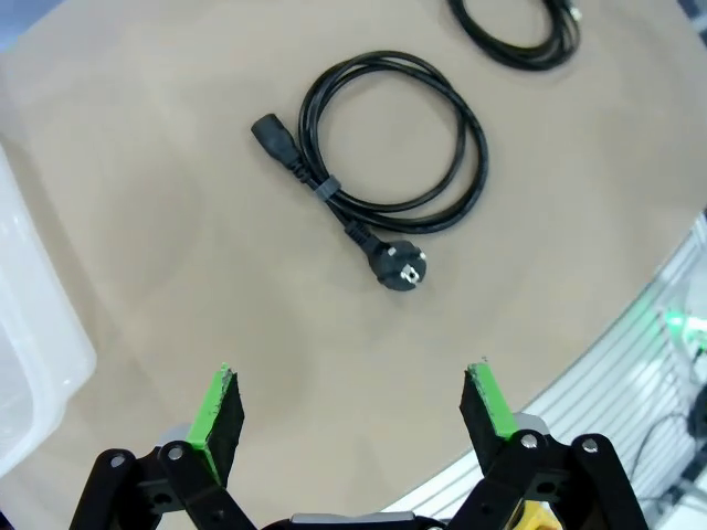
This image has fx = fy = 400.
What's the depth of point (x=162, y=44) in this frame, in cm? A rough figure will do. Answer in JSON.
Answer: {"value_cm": 29}
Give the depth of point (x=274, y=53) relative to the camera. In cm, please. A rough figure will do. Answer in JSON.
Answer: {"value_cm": 30}
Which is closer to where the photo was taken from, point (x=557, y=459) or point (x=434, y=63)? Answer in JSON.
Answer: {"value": "point (x=557, y=459)"}
